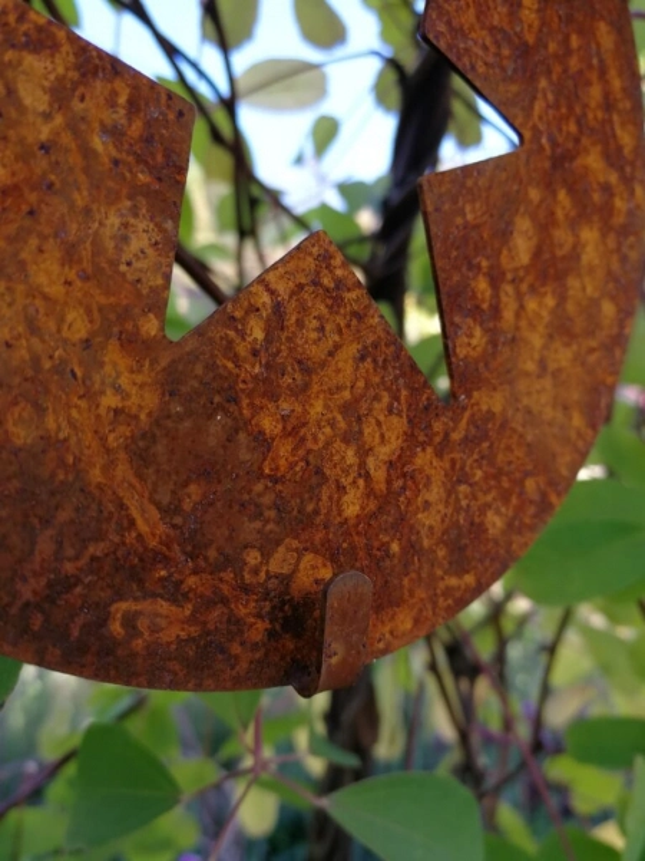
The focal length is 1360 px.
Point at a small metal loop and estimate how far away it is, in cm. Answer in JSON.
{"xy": [343, 633], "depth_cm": 26.0}
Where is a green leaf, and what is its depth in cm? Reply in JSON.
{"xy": [116, 787], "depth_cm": 36.0}
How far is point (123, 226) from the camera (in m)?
0.249
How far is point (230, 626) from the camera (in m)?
0.259
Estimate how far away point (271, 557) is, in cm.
26.0
